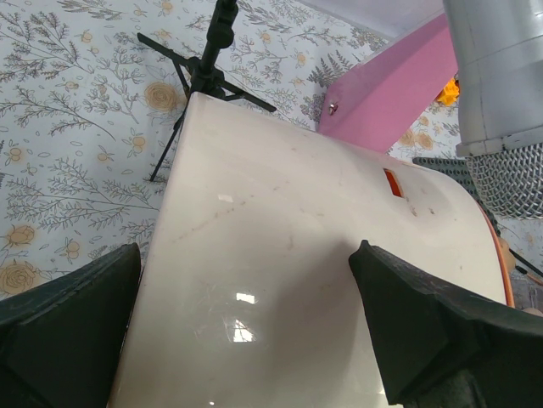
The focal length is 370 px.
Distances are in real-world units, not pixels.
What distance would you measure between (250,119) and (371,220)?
7.1cm

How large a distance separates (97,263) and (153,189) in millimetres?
282

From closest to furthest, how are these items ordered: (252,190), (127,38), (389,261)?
(389,261) < (252,190) < (127,38)

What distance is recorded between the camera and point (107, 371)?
0.342 feet

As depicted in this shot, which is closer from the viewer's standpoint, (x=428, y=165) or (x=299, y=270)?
(x=299, y=270)

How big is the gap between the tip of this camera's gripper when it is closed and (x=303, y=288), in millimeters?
25

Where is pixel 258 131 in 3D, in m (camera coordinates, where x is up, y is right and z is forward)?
(0.032, -0.006, 0.163)

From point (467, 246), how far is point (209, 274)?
0.419ft

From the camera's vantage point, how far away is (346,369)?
0.136 m

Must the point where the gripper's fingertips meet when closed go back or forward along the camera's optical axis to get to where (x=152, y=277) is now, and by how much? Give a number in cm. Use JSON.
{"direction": "back", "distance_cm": 3.0}

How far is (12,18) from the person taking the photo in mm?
383

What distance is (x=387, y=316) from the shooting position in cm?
11.9

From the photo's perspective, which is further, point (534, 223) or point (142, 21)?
point (534, 223)

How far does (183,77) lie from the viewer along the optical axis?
42.0 centimetres

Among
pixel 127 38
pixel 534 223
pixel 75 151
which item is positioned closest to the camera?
pixel 75 151

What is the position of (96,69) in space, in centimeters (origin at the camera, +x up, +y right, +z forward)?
(15.1, -19.7, 40.2)

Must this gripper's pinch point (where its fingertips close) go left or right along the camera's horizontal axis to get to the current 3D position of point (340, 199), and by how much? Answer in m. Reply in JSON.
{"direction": "right", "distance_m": 0.038}

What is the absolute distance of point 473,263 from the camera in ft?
0.577

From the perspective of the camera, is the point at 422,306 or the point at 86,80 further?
the point at 86,80

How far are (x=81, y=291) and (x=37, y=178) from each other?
0.313m

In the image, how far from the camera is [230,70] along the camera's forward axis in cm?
47.4

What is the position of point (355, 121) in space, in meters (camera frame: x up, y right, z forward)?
(0.098, 0.100, 0.442)

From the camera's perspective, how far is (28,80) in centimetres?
36.8

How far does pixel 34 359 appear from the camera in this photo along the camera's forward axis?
6.8 cm

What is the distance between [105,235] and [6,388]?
311 millimetres

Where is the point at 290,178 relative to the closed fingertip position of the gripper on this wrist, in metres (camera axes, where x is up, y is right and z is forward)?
(0.031, 0.016, 0.005)

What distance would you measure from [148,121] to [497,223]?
539 mm
